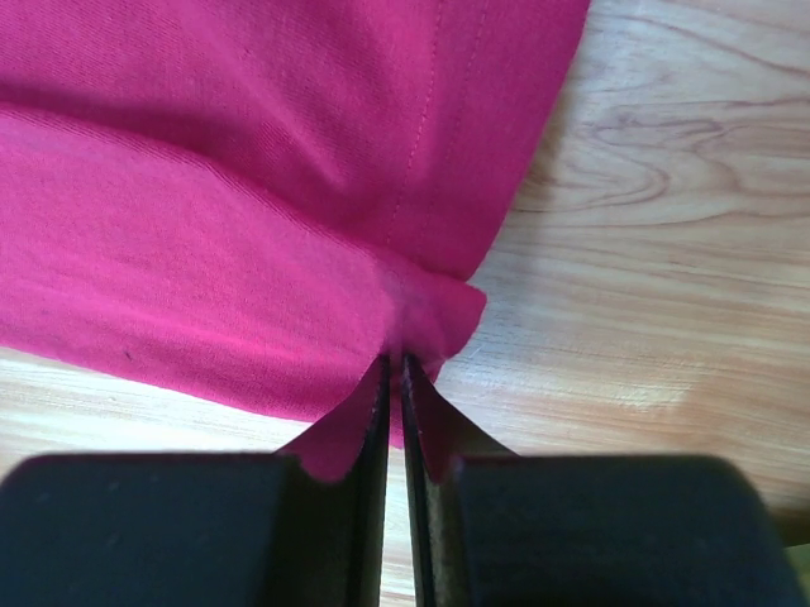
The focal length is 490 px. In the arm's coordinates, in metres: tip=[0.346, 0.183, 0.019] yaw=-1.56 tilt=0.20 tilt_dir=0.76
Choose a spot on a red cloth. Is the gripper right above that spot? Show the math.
Red cloth: at (257, 192)
Spot straight below the gripper: (396, 364)
Error right in the picture ≈ -0.031 m
Error up in the picture ≈ 0.058 m
Picture right, in the arm's axes = (cos(yaw), sin(yaw)) = (cos(-1.56), sin(-1.56)) = (0.011, -1.000)
Picture up, in the arm's axes = (-sin(yaw), cos(yaw)) = (1.000, 0.011)
Move = error right · picture right + error up · picture up = -0.031 · (0.011, -1.000) + 0.058 · (1.000, 0.011) = (0.058, 0.032) m
Goal = tip + move = (0.346, 0.183) + (0.058, 0.032) = (0.404, 0.215) m
Length of the move = √(0.058² + 0.032²) = 0.066 m
Lined up (within 0.02 m)? 0.066 ≥ 0.02, so no
